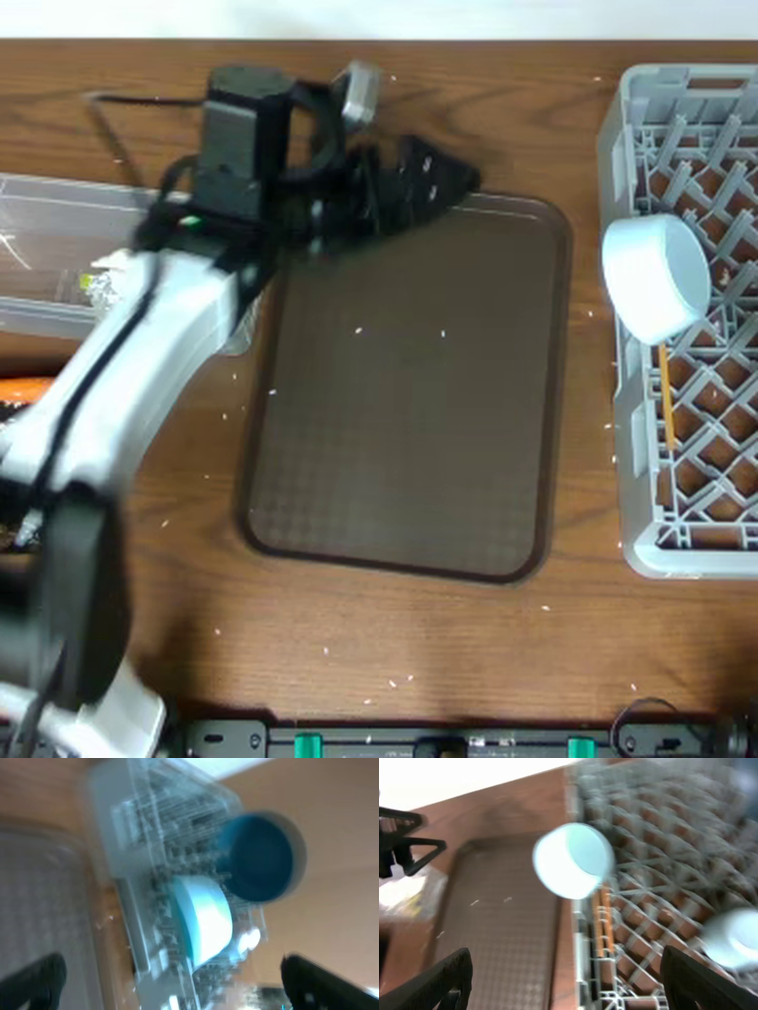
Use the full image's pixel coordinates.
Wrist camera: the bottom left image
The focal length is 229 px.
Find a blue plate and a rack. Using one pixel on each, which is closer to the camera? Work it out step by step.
Blue plate: pixel (262, 856), depth ~ 51.7 cm
Rack: pixel (159, 898), depth ~ 32.4 cm
Comparison: 32.4 < 51.7
Closer: rack
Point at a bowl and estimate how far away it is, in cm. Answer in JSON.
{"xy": [205, 919], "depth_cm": 30.5}
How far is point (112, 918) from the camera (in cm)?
33.8
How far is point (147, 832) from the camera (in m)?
0.315
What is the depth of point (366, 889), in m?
0.688
